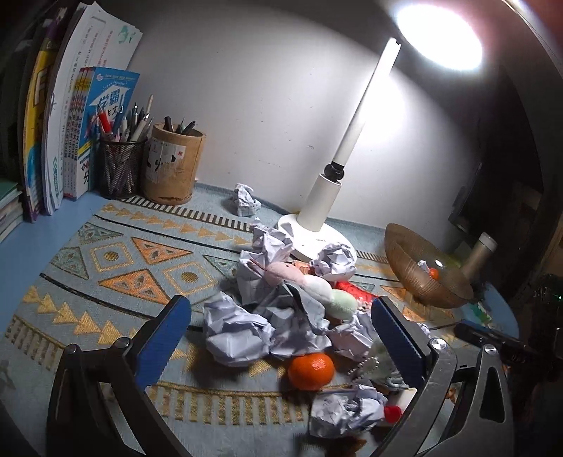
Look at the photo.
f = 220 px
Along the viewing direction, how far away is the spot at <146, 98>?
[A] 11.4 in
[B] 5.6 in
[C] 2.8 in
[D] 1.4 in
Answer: [A] 11.4 in
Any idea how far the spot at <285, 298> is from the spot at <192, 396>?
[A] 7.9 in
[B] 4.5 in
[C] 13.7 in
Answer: [B] 4.5 in
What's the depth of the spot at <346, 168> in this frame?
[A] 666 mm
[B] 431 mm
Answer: [B] 431 mm
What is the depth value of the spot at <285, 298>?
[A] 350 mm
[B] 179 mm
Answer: [B] 179 mm
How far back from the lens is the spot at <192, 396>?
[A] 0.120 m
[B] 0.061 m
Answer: [A] 0.120 m
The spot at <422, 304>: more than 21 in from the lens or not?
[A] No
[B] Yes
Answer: [A] No
